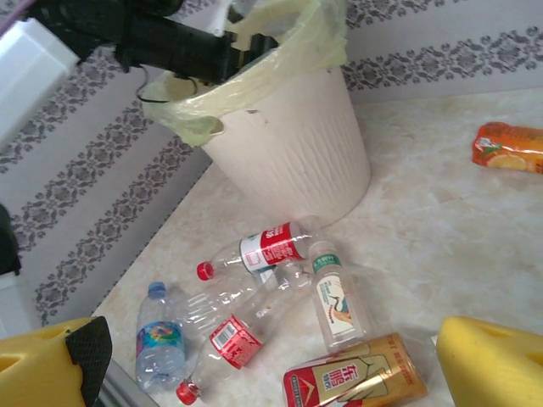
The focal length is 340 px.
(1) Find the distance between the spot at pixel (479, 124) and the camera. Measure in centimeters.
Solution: The spot at pixel (479, 124) sits about 55.2 cm away.
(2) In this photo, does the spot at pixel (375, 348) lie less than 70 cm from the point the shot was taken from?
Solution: yes
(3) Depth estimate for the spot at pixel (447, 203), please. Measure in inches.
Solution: I'd estimate 19.2 in.
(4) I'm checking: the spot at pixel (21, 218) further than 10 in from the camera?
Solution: yes
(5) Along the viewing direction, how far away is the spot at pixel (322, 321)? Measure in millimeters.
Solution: Its depth is about 399 mm.
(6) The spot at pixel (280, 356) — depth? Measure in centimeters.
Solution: 45.5 cm or so.
